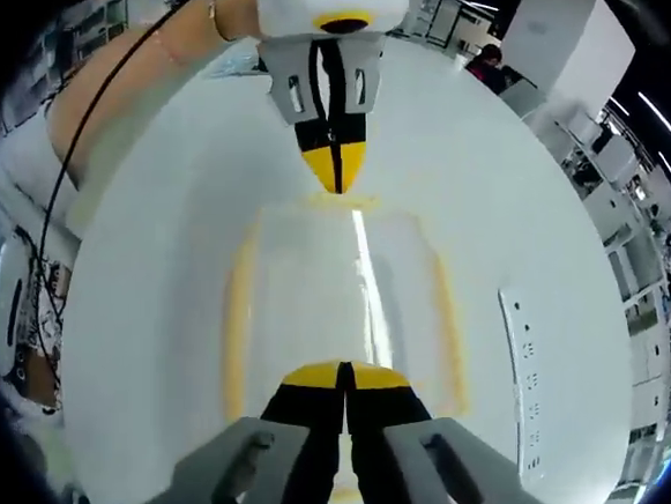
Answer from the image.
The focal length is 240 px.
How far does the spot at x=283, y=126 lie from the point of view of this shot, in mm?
Close to 331 millimeters.
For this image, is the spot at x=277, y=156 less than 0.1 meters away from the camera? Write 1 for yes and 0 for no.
0
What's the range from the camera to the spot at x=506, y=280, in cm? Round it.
25 centimeters from the camera.
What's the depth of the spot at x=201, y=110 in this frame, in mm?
It's about 345 millimeters away.
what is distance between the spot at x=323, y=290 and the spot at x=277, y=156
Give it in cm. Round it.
~19 centimeters
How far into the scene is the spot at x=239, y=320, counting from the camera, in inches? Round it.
Approximately 8 inches.
